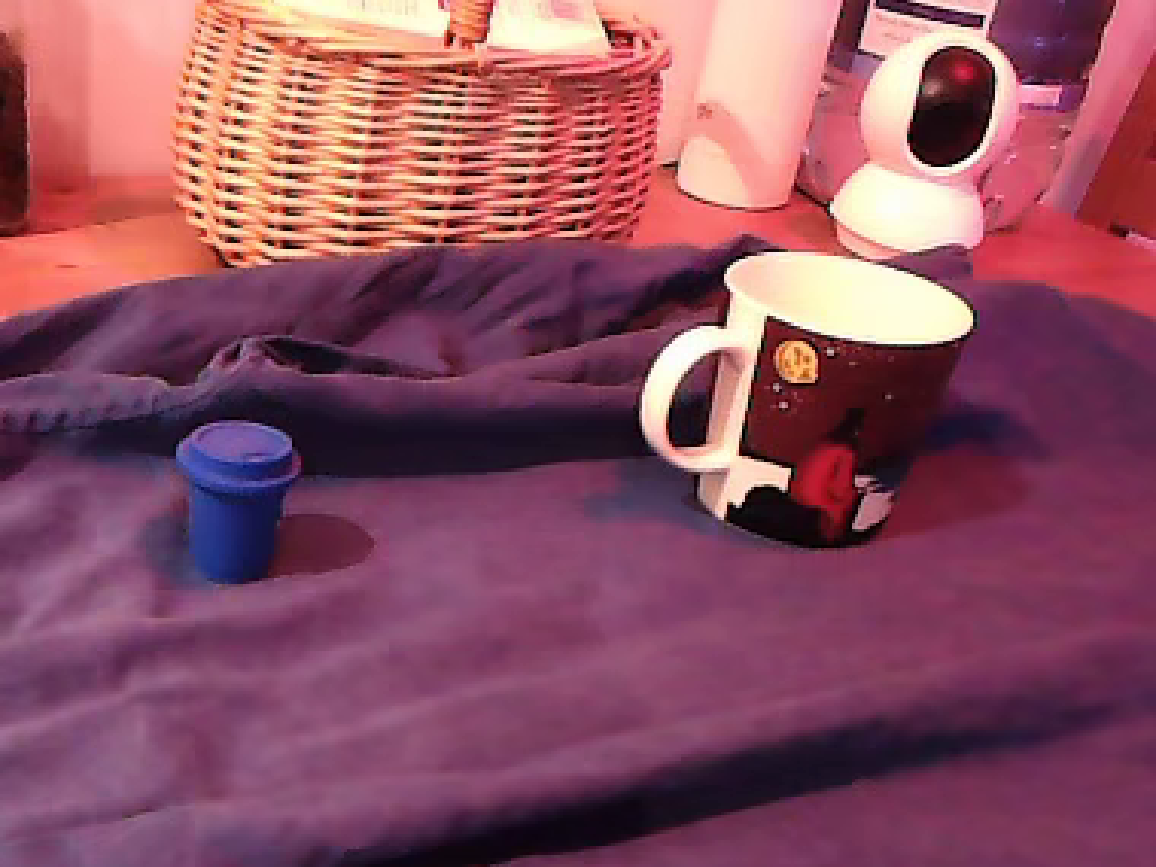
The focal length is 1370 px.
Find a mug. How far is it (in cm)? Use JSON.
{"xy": [832, 345], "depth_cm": 37.8}
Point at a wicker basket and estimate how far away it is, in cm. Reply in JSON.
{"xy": [323, 138], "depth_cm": 52.4}
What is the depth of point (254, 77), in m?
0.529
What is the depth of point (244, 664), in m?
0.336
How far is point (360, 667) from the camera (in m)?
0.338
